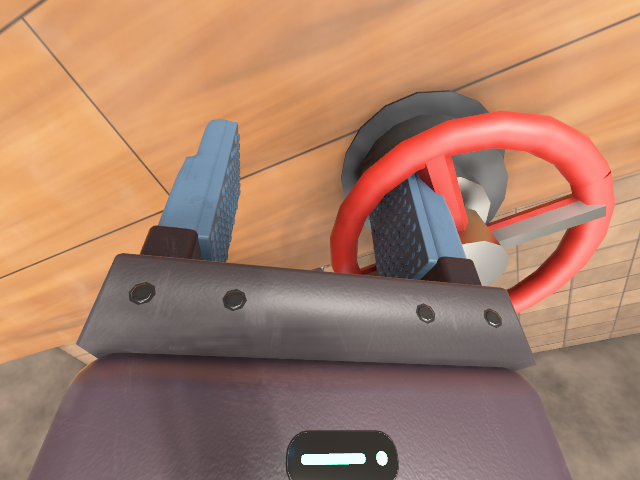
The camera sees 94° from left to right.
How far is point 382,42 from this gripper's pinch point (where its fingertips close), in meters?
0.07

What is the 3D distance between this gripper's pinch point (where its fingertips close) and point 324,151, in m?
0.05

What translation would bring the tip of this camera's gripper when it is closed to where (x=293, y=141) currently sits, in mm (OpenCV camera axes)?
(-13, -28, 45)

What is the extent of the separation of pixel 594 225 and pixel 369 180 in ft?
0.29

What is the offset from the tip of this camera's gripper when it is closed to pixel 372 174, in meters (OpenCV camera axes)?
(0.021, 0.006, -0.023)

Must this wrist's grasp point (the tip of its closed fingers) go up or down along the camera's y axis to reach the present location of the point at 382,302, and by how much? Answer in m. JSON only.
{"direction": "down", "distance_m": 0.043}

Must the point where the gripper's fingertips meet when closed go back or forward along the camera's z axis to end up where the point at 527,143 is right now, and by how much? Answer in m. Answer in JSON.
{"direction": "back", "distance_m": 0.033}

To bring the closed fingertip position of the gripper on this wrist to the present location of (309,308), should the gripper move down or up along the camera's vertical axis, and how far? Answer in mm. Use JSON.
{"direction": "down", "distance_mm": 43}

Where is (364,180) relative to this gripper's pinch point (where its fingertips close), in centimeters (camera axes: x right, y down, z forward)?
(1.9, 0.7, -2.1)

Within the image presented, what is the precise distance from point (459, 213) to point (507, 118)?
0.03m

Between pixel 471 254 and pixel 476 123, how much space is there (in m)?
0.05

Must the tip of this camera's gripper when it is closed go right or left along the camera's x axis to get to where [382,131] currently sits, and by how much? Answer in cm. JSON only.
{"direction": "right", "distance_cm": 3.7}

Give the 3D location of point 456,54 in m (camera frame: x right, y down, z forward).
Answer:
(0.066, -0.090, 0.145)

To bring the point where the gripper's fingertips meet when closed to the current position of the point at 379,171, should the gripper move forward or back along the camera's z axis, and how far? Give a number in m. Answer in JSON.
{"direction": "back", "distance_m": 0.025}

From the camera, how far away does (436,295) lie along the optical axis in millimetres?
73

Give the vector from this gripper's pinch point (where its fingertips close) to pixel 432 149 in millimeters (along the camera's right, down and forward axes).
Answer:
(39, -1, -31)

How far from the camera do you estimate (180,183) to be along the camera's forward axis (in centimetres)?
8.5

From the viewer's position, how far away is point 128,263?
6.2cm

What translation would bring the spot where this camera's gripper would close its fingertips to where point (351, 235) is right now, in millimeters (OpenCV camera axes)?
(15, 27, -10)

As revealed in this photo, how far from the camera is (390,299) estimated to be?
2.75 inches
